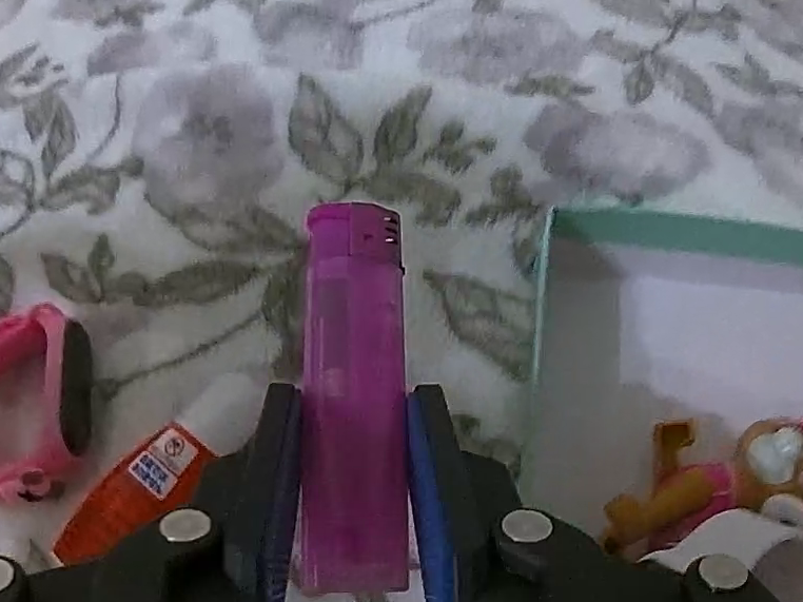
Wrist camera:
Input: If the pink wristband is to end up where the purple lighter is now, must it go right or left in the camera view?
Output: right
Input: Which is horizontally closer to the left edge of the image, the pink wristband or the orange glue bottle at (152,482)?
Output: the pink wristband
Input: In top-left-origin pixel coordinates, is the y of the purple lighter minus the y of the orange glue bottle at (152,482) negative or positive?
Output: negative
Input: If the picture were flipped upside down, would the purple lighter be below the orange glue bottle at (152,482)?
Output: yes
Input: Asked which side of the orange glue bottle at (152,482) the purple lighter is on, which answer would be a lie, left or right?
Output: left
Input: Suppose a sound pulse were emitted from the camera. Which would it hit sooner, the purple lighter or the pink wristband?
Output: the purple lighter
